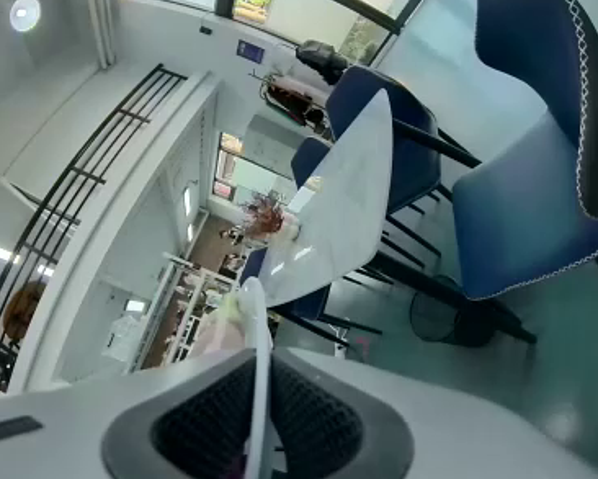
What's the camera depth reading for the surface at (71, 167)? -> 2.65 meters.
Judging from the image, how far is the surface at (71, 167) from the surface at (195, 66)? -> 2.79 meters.
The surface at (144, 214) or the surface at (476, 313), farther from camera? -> The surface at (144, 214).
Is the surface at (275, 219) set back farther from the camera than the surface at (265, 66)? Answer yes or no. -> No.
